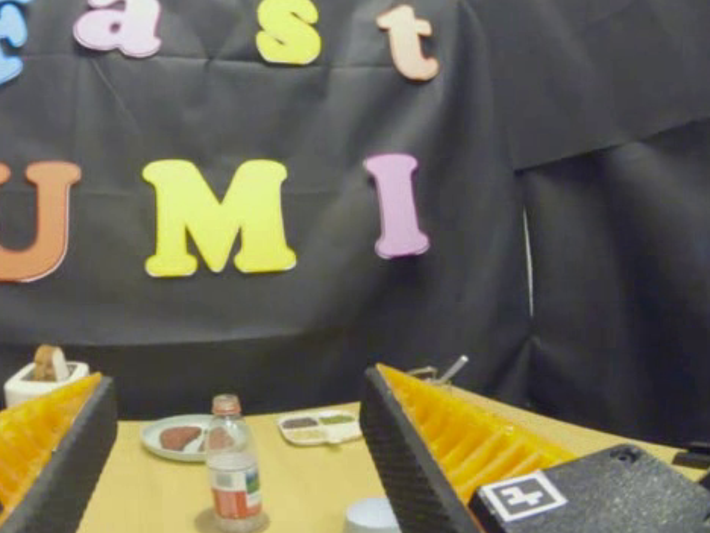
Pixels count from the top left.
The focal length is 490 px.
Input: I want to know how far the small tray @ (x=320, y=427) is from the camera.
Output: Approximately 96.1 cm
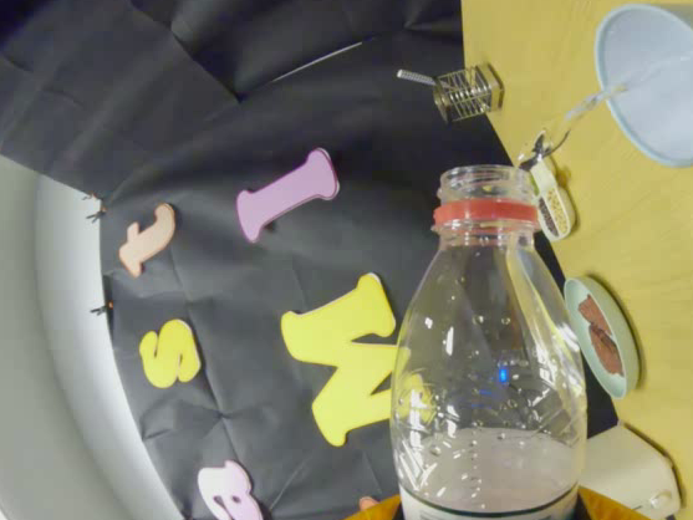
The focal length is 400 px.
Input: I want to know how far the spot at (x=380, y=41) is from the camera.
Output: Approximately 92.0 cm
